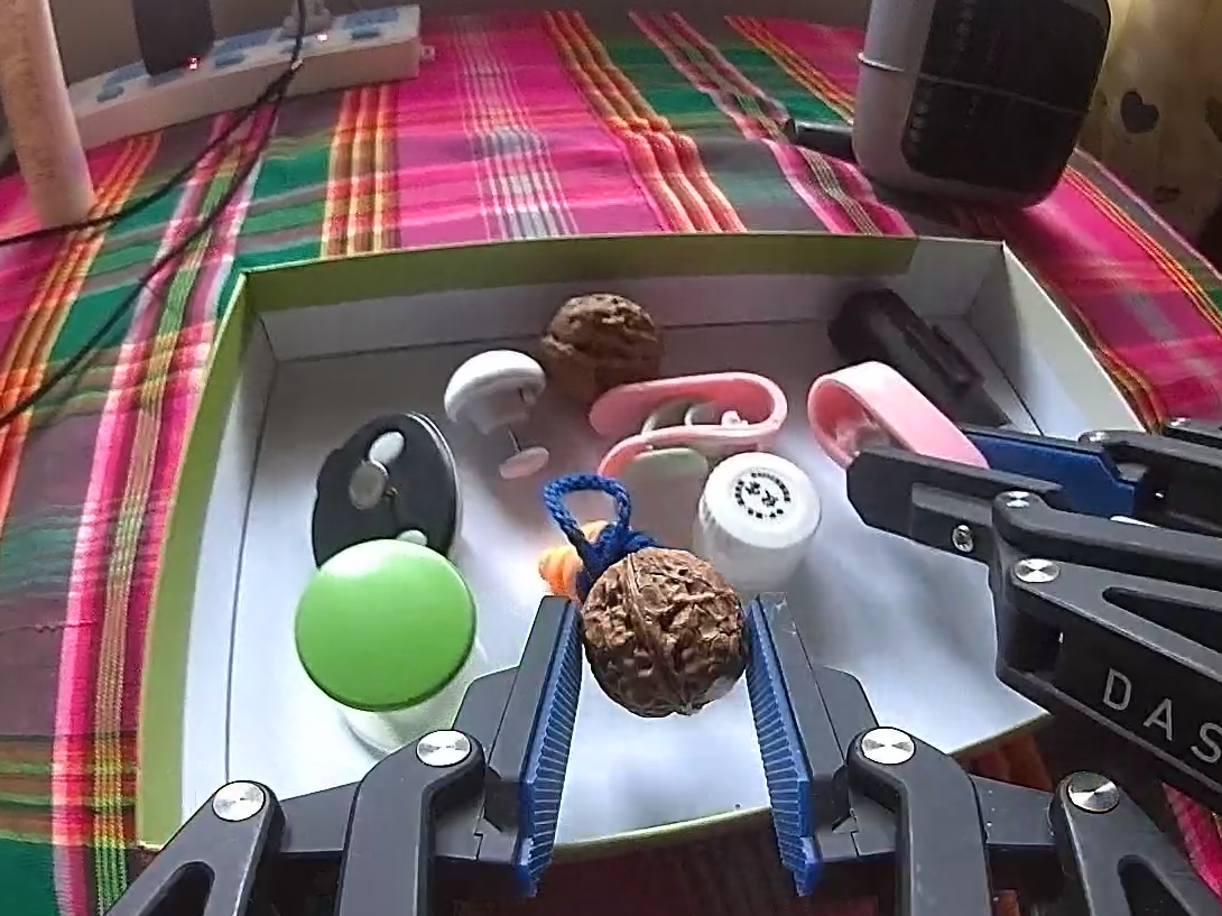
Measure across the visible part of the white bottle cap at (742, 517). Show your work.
Physical size: about 2.6 cm
Opposite edges: (699, 497), (808, 548)
Size in pixels = sqrt((808 - 699)^2 + (548 - 497)^2) = 120 px
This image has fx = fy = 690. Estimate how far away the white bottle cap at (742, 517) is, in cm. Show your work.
Depth = focal length * physical size / size in pixels = 690 * 2.6 / 120 = 14.9 cm
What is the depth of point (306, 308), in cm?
17.2
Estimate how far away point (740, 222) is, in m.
0.260
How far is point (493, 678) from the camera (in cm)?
9.5
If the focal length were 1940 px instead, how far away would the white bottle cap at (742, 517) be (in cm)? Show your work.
Depth = focal length * physical size / size in pixels = 1940 * 2.6 / 120 = 42.0 cm
